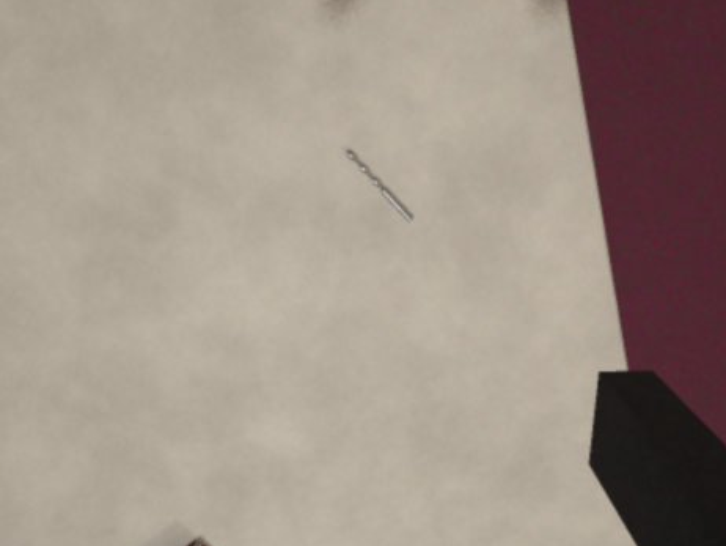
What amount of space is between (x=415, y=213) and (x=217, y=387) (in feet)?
0.555

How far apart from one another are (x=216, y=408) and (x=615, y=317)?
26.3cm

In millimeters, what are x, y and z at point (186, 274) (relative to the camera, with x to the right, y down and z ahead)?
(-108, 1, 396)

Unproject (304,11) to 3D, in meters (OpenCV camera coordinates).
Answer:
(-0.033, -0.144, 0.354)

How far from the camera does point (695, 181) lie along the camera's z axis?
1.128m

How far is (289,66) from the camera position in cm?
36.2

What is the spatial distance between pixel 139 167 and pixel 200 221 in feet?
0.151

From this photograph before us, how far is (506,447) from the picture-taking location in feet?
1.427

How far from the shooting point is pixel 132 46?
35.8 centimetres

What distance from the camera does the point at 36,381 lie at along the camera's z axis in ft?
1.360

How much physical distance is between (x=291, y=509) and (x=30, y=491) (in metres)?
0.173

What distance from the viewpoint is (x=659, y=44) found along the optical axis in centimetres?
106.0

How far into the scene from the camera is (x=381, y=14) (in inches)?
13.98

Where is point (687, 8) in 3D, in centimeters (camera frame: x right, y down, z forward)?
(53.5, -43.5, 104.5)

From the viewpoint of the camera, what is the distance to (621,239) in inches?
45.51

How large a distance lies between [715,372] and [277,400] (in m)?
1.103

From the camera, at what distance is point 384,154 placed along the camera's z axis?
1.238ft
